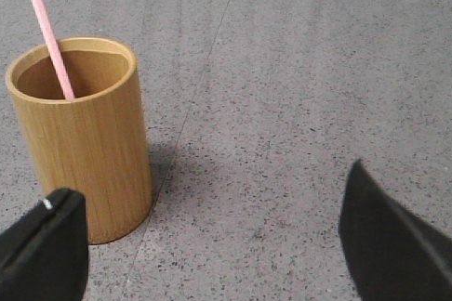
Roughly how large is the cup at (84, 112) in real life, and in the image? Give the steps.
Actual size: about 14.9 cm
Edges: (60, 40), (125, 233)
Size in pixels = sqrt((125 - 60)^2 + (233 - 40)^2) = 204 px
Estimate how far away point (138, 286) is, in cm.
31.1
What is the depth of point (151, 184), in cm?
36.2
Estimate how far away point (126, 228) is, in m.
0.340
